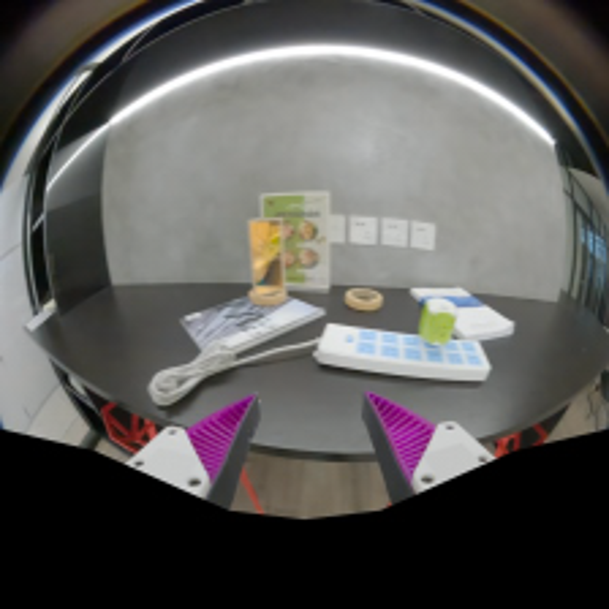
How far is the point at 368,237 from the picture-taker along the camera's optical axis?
0.72 metres

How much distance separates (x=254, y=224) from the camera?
55.3cm

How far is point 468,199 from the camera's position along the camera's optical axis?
61.2cm

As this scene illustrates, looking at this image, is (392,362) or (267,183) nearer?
(392,362)

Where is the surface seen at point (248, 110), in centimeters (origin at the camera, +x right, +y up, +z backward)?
(-19.3, 66.6, -59.0)

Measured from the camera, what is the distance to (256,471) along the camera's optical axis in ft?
3.41

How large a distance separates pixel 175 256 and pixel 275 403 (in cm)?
75.5

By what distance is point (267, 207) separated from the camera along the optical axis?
682 mm

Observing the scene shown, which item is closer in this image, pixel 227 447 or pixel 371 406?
pixel 227 447

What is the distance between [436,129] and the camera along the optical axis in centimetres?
53.4

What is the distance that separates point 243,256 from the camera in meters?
0.79

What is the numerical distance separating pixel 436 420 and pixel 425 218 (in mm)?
626

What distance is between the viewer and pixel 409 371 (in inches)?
14.20

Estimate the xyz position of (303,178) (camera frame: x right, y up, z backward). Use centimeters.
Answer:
(-0.6, 39.3, -67.2)

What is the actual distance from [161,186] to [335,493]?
1.61m

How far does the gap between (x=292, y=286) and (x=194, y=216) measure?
0.45 meters

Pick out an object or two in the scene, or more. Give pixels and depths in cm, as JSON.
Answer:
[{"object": "dark table", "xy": [134, 343], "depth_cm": 45.9}, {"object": "small greenish charger", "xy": [433, 324], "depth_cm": 35.9}, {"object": "white power strip", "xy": [401, 352], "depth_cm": 38.3}]

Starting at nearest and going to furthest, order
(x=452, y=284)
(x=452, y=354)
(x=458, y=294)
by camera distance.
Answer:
1. (x=452, y=354)
2. (x=458, y=294)
3. (x=452, y=284)
